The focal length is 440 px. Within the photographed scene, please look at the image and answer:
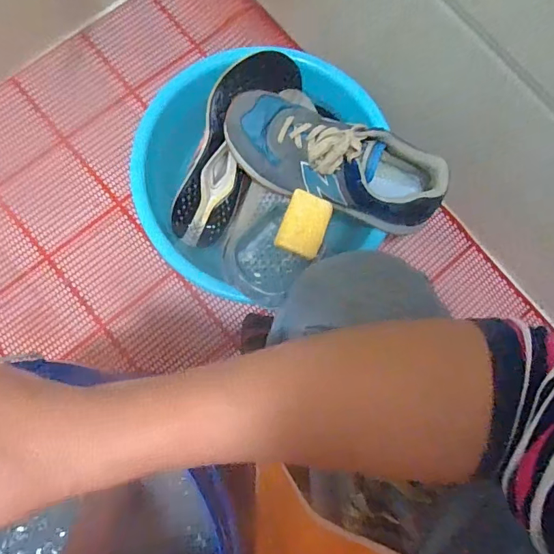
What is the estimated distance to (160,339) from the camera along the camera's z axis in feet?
2.218

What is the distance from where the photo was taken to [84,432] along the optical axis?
0.538 feet

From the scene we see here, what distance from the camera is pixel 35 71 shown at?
0.722 m

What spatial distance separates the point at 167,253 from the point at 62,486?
1.318 feet

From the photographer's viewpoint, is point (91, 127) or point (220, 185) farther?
point (91, 127)

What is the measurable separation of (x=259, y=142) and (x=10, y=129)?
1.516ft

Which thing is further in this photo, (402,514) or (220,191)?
(220,191)

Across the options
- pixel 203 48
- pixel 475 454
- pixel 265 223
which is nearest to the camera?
pixel 475 454

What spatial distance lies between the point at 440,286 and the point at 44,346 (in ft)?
2.091

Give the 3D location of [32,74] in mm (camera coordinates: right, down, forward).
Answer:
(-404, -334, 720)

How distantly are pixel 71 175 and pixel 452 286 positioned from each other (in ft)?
2.139

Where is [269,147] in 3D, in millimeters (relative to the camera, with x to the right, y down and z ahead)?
(-9, -151, 506)

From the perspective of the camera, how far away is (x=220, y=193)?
58.6cm

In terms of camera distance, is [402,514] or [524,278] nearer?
[402,514]

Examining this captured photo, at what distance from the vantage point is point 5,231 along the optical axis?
0.682m

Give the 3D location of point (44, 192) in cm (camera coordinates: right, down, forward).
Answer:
(-37.1, -13.5, 69.6)

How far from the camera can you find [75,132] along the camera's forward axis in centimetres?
71.4

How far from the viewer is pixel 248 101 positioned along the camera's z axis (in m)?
0.497

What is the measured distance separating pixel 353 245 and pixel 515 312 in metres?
0.311

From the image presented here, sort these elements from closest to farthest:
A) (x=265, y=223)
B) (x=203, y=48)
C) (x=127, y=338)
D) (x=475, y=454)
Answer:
(x=475, y=454) < (x=265, y=223) < (x=127, y=338) < (x=203, y=48)

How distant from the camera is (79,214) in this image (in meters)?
0.693

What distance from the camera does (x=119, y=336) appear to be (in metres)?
0.669

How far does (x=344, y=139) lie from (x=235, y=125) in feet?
0.427
